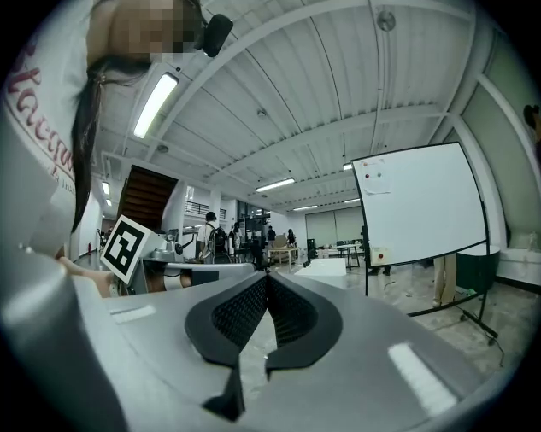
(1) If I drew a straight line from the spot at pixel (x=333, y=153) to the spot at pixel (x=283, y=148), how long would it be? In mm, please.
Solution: 1205 millimetres
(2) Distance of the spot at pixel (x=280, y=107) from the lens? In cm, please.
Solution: 146.4 centimetres
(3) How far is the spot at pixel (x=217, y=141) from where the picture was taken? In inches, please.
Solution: 81.3 inches
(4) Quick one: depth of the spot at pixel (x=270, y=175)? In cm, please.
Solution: 340.8 centimetres
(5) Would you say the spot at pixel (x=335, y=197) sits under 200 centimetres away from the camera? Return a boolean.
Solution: false
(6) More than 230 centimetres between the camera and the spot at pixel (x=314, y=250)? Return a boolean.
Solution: true
